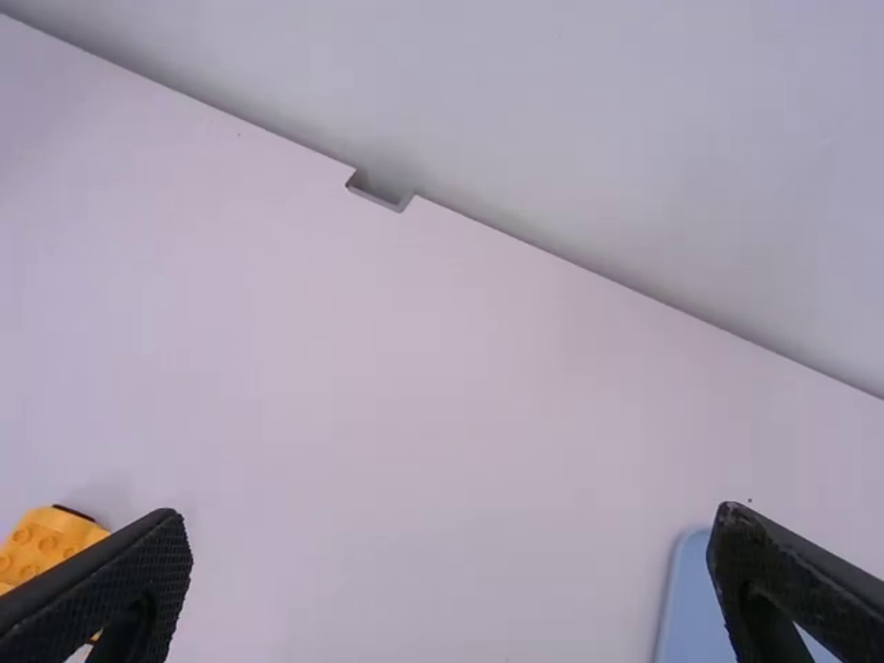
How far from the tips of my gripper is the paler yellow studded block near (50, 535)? 33.8 centimeters
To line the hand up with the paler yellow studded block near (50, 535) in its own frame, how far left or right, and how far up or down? left 23.7 centimeters, down 17.4 centimeters
